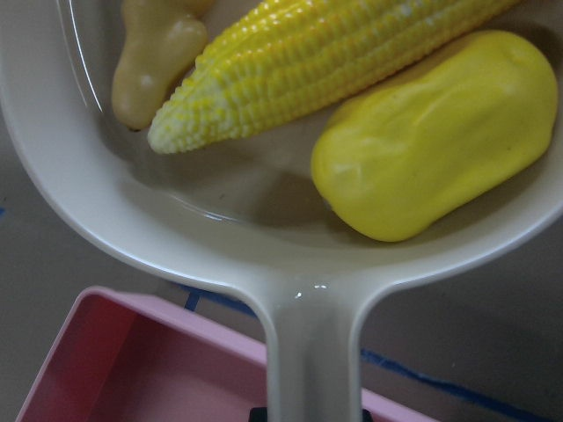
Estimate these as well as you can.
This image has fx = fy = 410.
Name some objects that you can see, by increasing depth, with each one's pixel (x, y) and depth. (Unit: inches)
1. yellow toy potato: [440, 134]; 5.7 in
2. yellow corn cob: [285, 61]; 5.7 in
3. pink plastic bin: [115, 357]; 14.4 in

